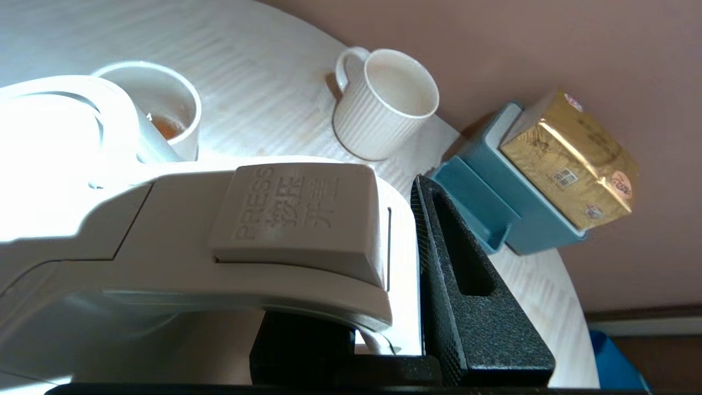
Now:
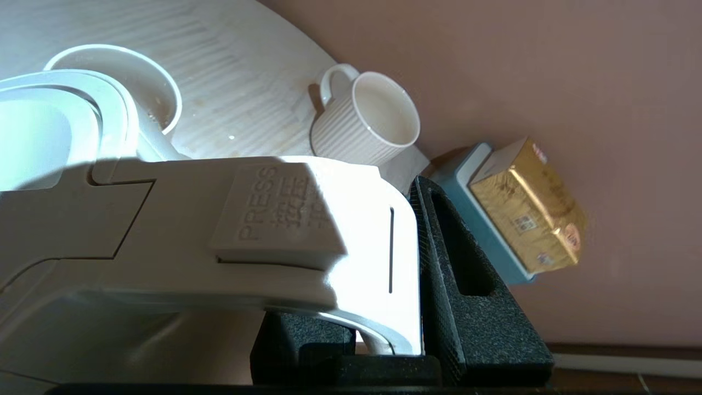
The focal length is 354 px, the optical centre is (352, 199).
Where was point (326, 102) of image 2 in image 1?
[343, 88]
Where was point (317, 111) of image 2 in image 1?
[337, 98]
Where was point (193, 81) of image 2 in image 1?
[216, 89]
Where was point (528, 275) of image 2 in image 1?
[579, 233]
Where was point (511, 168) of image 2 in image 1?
[541, 121]
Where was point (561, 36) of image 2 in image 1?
out of view
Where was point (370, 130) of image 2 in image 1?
[388, 106]
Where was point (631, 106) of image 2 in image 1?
[674, 30]
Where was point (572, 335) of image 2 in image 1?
[648, 298]
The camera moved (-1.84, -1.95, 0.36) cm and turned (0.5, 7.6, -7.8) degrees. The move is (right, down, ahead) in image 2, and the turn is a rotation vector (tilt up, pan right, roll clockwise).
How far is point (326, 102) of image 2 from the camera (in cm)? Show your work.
Match in image 1: (343, 88)
Lens distortion: small
With the camera's turn undone = (343, 88) rotated by (-0.5, -7.6, 7.8) degrees = (311, 87)
Disparity in x = 311 − 326 = -15 px
Pixels from centre = 311 − 352 = -41 px
Depth = (focal length × move right − pixels from centre × move ahead) ÷ disparity = (354 × (-1.84) − (-41) × 0.36) ÷ (-15) = (-651.36 − (-14.76)) ÷ (-15) = -636.6 ÷ (-15) = 42.4 cm
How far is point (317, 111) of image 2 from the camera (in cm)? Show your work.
Match in image 1: (337, 98)
Lens distortion: small
With the camera's turn undone = (337, 98) rotated by (-0.5, -7.6, 7.8) degrees = (304, 96)
Disparity in y = 96 − 111 = -15 px
Pixels from centre = 96 − 199 = -103 px
Depth = (focal length × move down − pixels from centre × move ahead) ÷ disparity = (354 × (-1.95) − (-103) × 0.36) ÷ (-15) = (-690.3 − (-37.08)) ÷ (-15) = -653.22 ÷ (-15) = 43.5 cm
